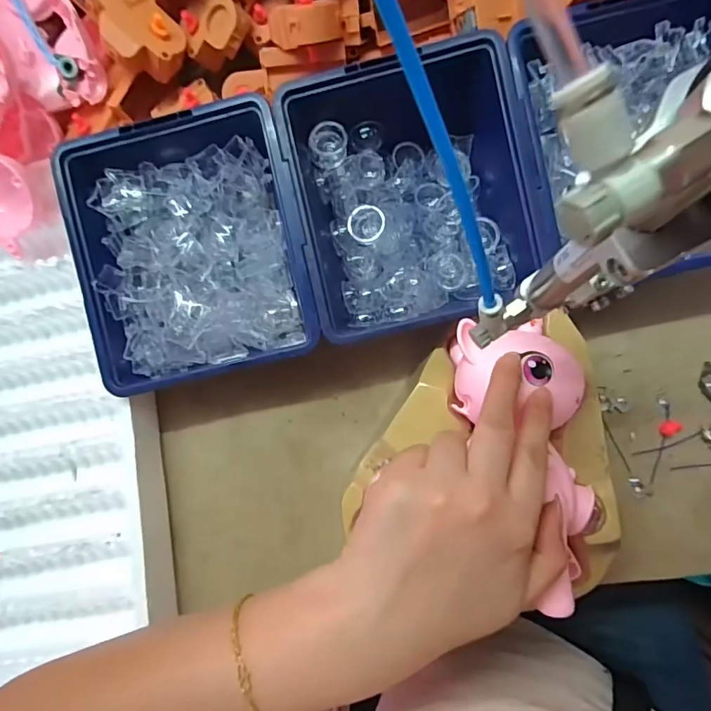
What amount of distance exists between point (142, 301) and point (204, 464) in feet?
0.413

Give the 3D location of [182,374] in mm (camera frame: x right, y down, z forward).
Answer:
(-111, 12, 308)

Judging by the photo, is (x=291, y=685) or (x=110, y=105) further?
(x=110, y=105)

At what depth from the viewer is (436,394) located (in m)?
0.291

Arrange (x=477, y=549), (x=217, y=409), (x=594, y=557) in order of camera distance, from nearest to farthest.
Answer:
(x=477, y=549) → (x=594, y=557) → (x=217, y=409)

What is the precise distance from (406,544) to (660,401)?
23.1 centimetres

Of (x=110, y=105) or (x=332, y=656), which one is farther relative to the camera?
(x=110, y=105)

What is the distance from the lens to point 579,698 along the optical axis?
1.029 feet

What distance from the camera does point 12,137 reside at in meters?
0.332

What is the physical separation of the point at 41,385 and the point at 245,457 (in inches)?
6.57

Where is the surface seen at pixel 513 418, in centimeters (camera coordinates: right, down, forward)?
(7.8, 3.1, 23.6)

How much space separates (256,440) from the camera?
34.8 centimetres

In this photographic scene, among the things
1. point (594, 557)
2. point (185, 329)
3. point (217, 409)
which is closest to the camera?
point (594, 557)

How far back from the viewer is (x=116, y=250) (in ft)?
1.032

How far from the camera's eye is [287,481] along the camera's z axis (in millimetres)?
340

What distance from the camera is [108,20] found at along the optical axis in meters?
0.318

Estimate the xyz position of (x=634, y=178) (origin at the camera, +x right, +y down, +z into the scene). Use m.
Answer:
(0.040, -0.025, 0.069)

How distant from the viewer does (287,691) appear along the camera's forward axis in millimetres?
202

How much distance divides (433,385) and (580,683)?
0.234 meters

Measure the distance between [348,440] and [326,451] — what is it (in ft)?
0.058

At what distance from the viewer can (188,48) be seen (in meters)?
0.339

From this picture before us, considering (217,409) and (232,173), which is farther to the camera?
(217,409)

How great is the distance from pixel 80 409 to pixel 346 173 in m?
0.252
